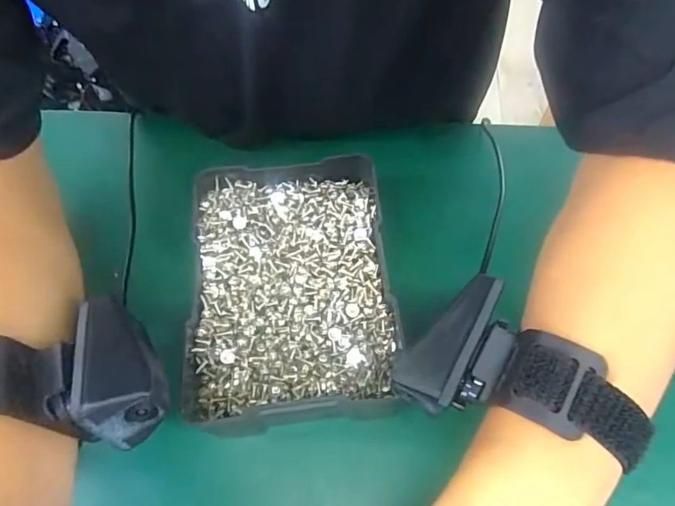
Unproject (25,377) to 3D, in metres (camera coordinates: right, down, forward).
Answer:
(-0.123, 0.050, 0.197)

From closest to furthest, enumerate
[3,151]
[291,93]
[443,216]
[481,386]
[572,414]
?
[572,414] < [481,386] < [3,151] < [291,93] < [443,216]

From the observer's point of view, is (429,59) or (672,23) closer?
(672,23)

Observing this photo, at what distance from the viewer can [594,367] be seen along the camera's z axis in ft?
0.580

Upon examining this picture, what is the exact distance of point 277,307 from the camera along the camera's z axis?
0.276m

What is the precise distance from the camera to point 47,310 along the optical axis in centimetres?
23.0

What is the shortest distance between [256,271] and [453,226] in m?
0.154

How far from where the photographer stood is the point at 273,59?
0.907ft

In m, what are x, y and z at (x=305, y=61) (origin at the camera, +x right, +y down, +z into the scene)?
(-0.018, -0.112, 0.277)

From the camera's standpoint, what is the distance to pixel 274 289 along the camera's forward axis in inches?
11.03

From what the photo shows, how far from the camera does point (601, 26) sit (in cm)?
18.8

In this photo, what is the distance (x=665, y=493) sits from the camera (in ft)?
0.807

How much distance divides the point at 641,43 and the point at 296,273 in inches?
7.94

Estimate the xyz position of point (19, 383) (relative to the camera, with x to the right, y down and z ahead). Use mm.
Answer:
(-123, 51, 193)

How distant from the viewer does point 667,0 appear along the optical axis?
0.559 ft

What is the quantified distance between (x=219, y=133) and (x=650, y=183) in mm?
288

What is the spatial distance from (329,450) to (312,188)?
162 millimetres

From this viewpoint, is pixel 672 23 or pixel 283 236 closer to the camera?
pixel 672 23

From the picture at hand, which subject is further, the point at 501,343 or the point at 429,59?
the point at 429,59

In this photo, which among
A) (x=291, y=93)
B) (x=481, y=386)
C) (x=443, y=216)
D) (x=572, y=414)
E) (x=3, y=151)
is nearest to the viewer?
(x=572, y=414)

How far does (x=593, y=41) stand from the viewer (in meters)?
0.194

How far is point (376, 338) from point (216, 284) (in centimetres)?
9.7

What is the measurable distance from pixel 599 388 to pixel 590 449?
0.90 inches
